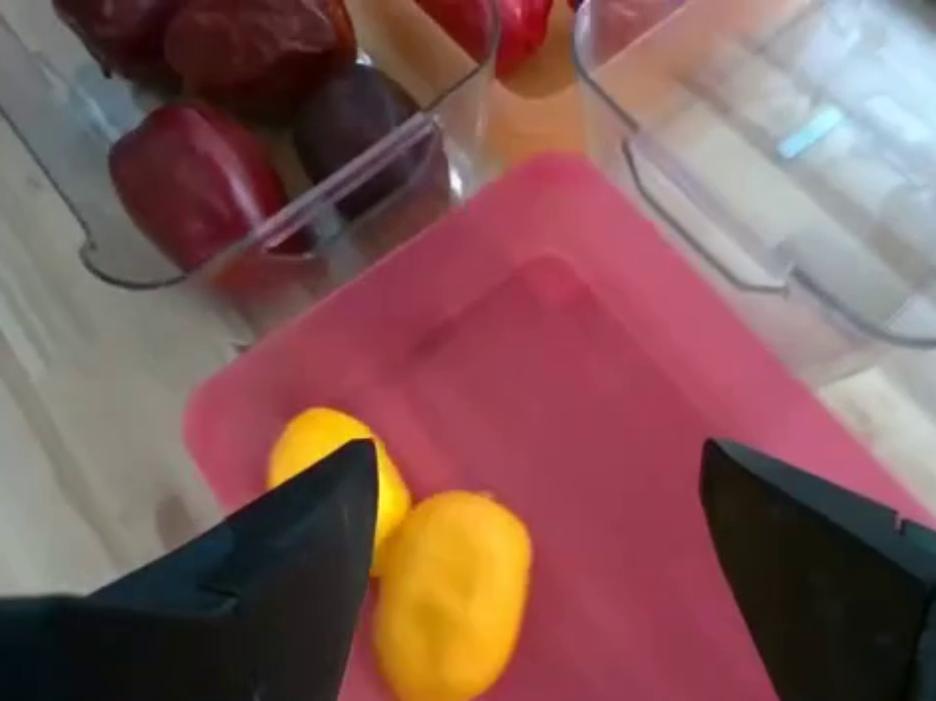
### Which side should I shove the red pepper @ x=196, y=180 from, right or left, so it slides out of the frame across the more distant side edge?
Left

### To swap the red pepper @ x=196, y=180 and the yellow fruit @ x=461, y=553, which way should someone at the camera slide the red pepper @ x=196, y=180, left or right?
Right

